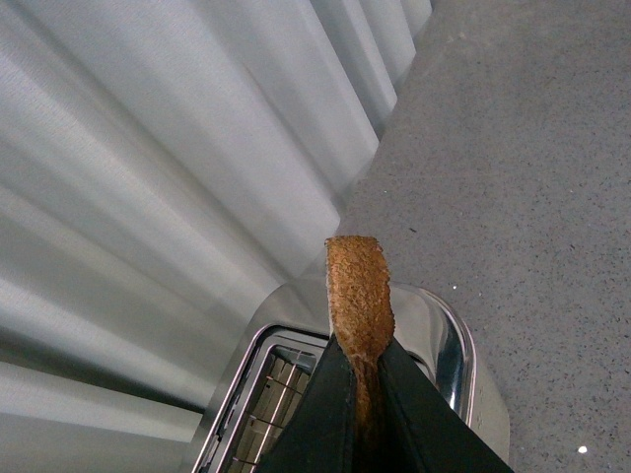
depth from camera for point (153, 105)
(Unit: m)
0.364 meters.
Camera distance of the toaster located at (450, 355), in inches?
7.8 inches.
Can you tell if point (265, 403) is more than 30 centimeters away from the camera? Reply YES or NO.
NO.
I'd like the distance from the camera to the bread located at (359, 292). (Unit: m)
0.092 meters.
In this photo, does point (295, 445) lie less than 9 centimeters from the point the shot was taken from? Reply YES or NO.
YES.
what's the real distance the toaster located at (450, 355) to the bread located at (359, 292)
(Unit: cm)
13.0 centimeters.
